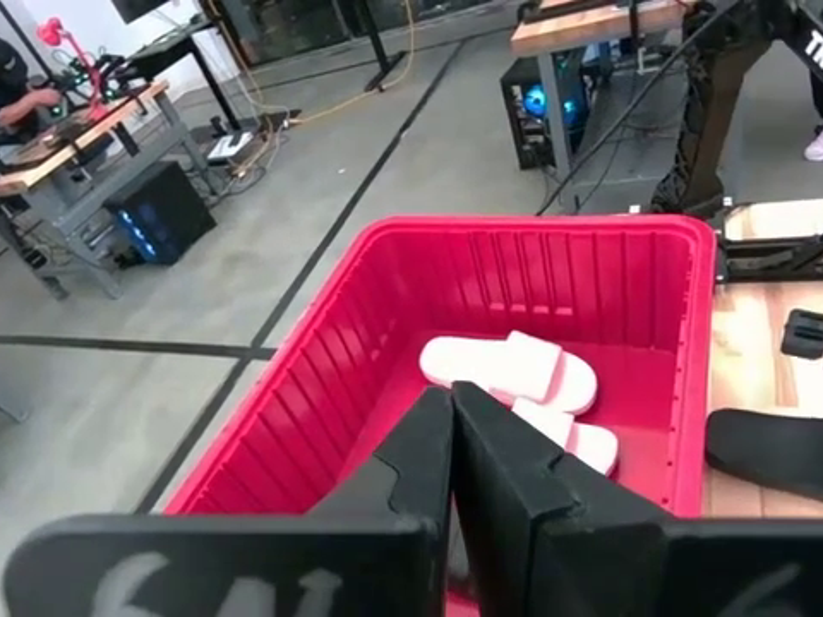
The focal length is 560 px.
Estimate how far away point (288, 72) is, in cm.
539.7
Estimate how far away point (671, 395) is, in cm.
68.6
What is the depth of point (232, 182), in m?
3.97
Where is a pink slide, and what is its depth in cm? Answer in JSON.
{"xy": [520, 367], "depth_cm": 71.9}
